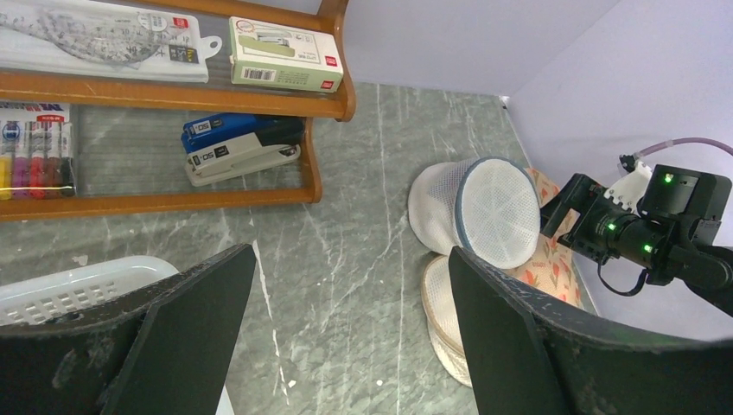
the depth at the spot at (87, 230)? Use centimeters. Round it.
About 40 centimetres.
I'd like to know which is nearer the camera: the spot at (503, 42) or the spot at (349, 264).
The spot at (349, 264).
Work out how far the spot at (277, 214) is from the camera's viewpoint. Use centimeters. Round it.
About 50 centimetres.
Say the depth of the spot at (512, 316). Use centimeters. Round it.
About 9 centimetres.
